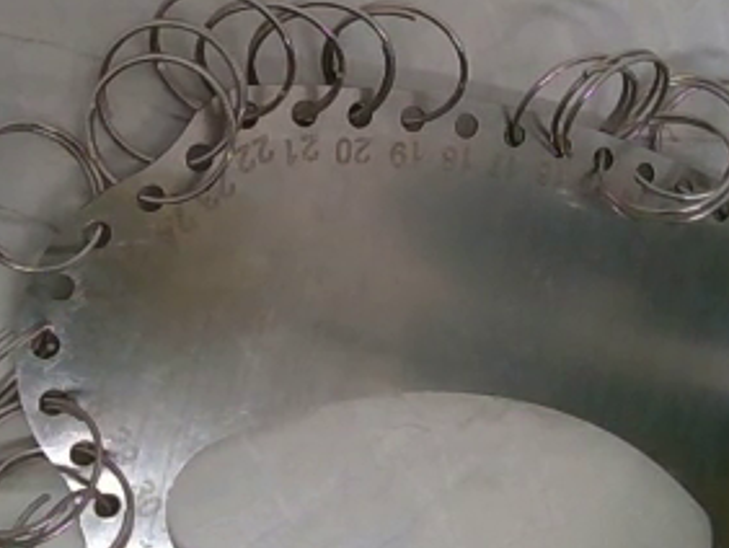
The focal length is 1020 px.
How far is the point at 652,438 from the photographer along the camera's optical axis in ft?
0.667

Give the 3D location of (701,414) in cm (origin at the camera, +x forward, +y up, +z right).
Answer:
(20.7, -2.7, 6.5)

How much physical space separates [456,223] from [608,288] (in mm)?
35

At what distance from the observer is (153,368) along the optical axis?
0.160 meters

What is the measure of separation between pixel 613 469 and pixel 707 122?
0.224 ft

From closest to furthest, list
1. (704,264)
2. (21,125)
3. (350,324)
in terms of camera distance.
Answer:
(21,125) < (350,324) < (704,264)

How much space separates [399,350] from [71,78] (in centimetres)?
7.2

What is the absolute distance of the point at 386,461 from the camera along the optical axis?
18.0 centimetres

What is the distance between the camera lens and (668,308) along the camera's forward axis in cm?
20.0

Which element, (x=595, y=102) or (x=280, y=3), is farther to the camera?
(x=595, y=102)

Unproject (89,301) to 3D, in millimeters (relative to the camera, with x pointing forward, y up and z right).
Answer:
(154, -4, -43)

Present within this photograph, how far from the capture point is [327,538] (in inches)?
6.97

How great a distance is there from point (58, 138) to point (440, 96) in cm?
6.5

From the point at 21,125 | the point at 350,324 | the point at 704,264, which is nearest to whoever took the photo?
the point at 21,125

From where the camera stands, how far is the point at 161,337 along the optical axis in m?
0.159

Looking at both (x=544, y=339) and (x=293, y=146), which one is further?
(x=544, y=339)

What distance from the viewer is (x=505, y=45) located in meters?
0.178

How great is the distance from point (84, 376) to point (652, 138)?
0.367 feet

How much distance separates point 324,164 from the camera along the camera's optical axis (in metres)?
0.167

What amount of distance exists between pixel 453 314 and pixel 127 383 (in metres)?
0.058

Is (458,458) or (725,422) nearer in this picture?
(458,458)

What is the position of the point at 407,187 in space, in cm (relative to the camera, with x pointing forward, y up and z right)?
(17.4, 1.5, 0.7)

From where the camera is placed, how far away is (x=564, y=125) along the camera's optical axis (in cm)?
18.5
